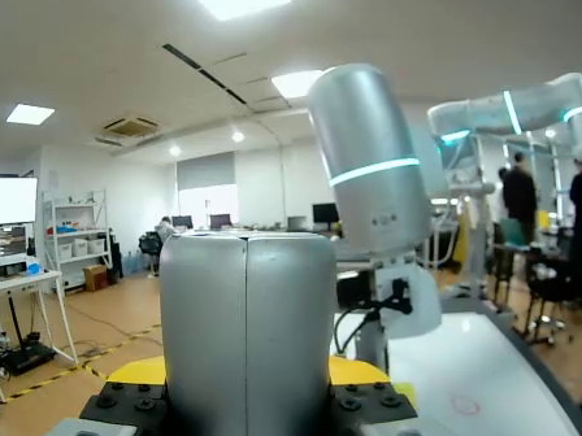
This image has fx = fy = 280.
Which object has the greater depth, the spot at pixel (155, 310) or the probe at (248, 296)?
The more distant is the spot at pixel (155, 310).

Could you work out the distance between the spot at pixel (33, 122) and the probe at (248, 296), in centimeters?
My estimate is 427 cm.

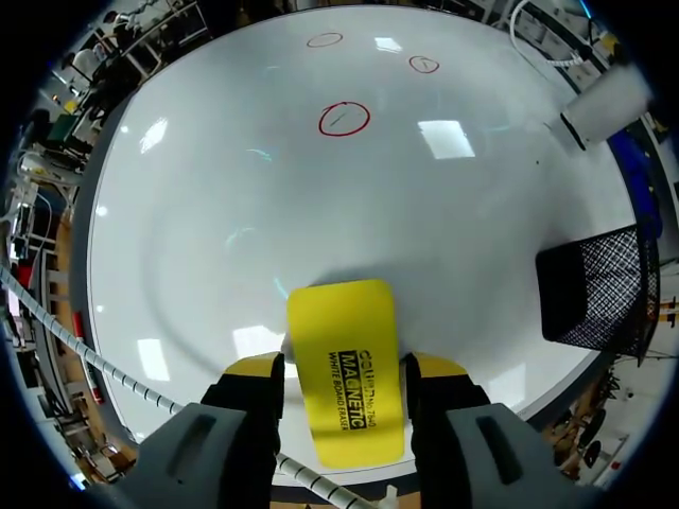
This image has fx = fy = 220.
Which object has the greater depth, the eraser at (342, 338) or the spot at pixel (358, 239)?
The more distant is the spot at pixel (358, 239).

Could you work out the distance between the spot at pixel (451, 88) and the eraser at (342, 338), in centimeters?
My estimate is 23 cm.

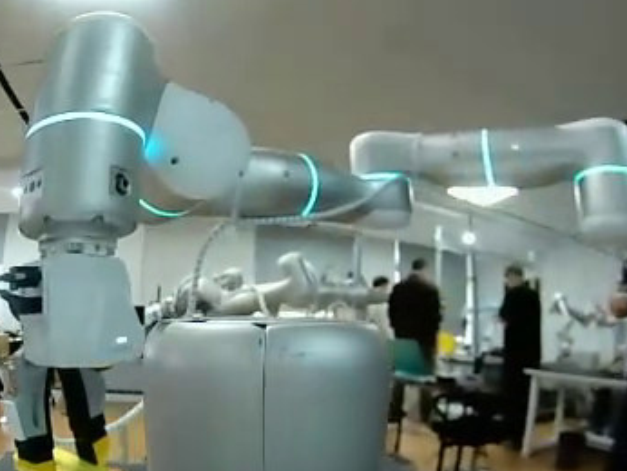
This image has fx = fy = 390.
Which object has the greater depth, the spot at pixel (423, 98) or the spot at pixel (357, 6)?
The more distant is the spot at pixel (423, 98).

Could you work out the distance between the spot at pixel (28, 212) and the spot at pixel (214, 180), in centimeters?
My estimate is 17 cm.

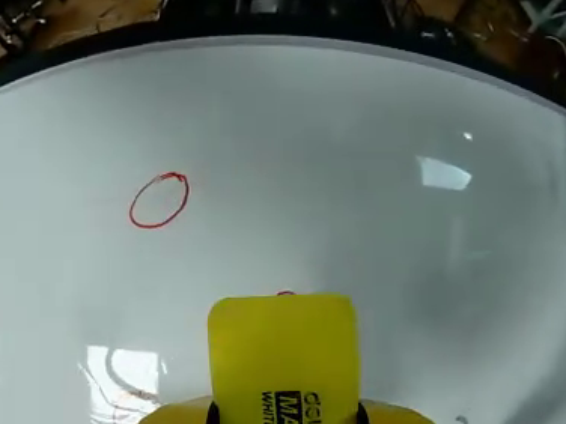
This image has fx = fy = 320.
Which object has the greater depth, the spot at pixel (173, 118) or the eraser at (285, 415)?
The more distant is the spot at pixel (173, 118).

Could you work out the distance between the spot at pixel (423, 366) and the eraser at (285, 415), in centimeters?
My estimate is 15 cm.

